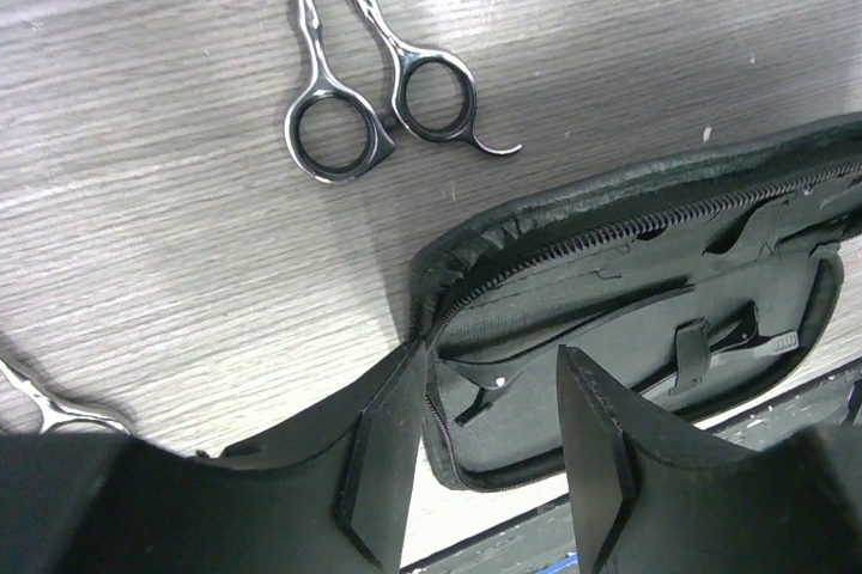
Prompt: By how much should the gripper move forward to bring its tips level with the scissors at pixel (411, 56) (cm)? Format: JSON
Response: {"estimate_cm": 5.7}

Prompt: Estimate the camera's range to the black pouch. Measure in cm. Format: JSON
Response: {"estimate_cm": 20.6}

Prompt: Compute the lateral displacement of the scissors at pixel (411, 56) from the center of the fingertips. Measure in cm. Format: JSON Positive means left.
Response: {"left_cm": 2.0}

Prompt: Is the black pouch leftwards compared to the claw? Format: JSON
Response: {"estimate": false}

